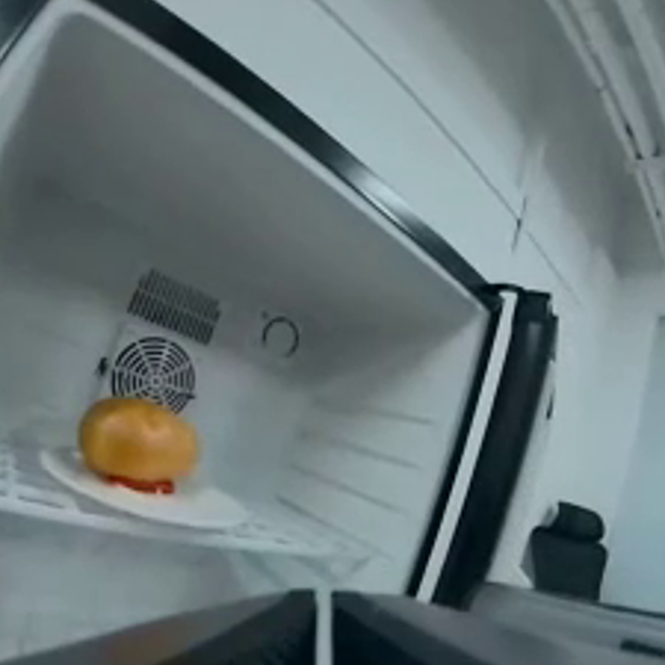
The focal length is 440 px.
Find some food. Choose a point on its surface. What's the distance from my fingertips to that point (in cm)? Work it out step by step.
Where the fingertips would meet: pixel (358, 580), depth ≈ 11.0 cm
Food: pixel (143, 447), depth ≈ 28.2 cm
Forward = object depth - fingertip depth = 28.2 - 11.0 = 17.2 cm
Right of the fingertips ≈ -13.1 cm
Down from the fingertips ≈ -0.5 cm
Straight-line distance = √(forward² + right² + down²) = √(17.2² + (-13.1)² + (-0.5)²) = 21.6 cm
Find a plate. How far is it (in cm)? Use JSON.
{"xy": [202, 509], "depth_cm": 29.7}
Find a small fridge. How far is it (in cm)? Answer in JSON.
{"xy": [99, 211], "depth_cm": 35.5}
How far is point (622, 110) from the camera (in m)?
1.534
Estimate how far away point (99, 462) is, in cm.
27.3
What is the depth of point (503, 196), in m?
1.622
